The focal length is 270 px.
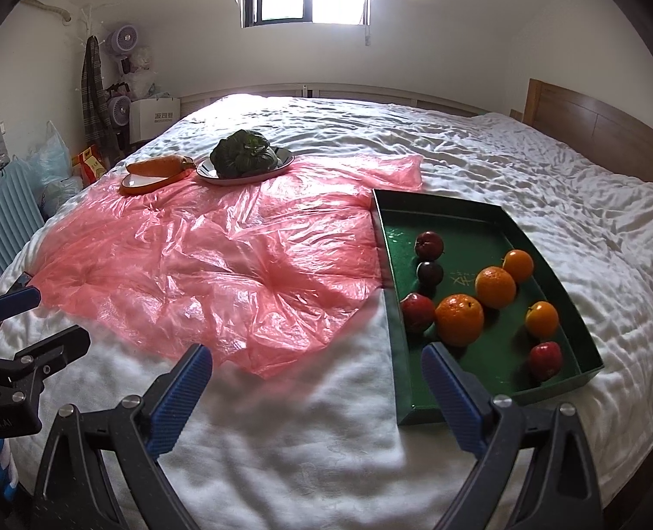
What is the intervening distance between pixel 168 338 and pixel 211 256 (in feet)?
0.353

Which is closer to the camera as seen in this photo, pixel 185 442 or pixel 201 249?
pixel 185 442

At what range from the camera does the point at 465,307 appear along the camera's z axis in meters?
0.188

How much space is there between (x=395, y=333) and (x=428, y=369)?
0.090 metres

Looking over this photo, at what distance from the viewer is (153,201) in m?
0.381

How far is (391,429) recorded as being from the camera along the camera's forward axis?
0.481 ft

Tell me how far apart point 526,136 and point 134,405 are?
4.968 feet

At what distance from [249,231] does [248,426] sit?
20.6 centimetres

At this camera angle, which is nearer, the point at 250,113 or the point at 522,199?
the point at 522,199

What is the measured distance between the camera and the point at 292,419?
15.1 cm

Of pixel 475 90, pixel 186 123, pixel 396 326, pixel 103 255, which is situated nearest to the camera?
pixel 396 326

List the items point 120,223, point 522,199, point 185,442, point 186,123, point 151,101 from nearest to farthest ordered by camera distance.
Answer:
point 185,442, point 120,223, point 522,199, point 186,123, point 151,101

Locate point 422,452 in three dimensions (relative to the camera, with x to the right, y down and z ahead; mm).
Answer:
(63, 120, 132)

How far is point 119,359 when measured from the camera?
0.512ft

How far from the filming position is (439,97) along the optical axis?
1.667 m

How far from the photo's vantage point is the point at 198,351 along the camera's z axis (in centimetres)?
9.8

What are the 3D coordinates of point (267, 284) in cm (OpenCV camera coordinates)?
(-5.5, 1.8, 24.7)

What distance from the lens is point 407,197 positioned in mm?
365

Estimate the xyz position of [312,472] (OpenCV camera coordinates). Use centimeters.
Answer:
(-0.7, 12.5, 12.5)

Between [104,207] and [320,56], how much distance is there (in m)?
1.884

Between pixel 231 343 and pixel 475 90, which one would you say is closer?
pixel 231 343

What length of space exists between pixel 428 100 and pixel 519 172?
1510 millimetres

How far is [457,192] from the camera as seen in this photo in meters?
0.421
